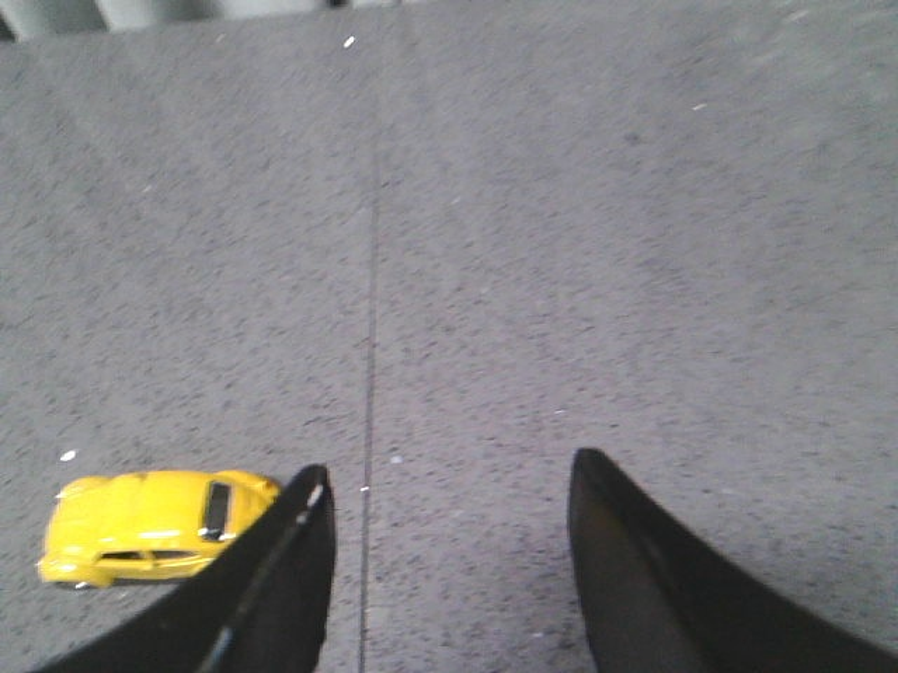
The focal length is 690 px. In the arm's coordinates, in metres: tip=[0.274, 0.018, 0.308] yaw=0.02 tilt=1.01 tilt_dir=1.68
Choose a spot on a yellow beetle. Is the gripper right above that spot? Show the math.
Yellow beetle: at (142, 525)
Going straight down, the gripper lands: below the picture
Offset right in the picture ≈ -0.156 m
Offset up in the picture ≈ 0.064 m
Picture right, in the arm's axes = (cos(yaw), sin(yaw)) = (cos(0.02), sin(0.02)) = (1.000, 0.020)
Picture up, in the arm's axes = (-sin(yaw), cos(yaw)) = (-0.020, 1.000)
Move = offset right × picture right + offset up × picture up = -0.156 × (1.000, 0.020) + 0.064 × (-0.020, 1.000) = (-0.157, 0.061) m
Target = tip + move = (0.274, 0.018) + (-0.157, 0.061) = (0.117, 0.079) m
Distance to move = √((-0.157)² + 0.061²) = 0.168 m
Lined up (within 0.02 m)? 0.168 ≥ 0.02, so no
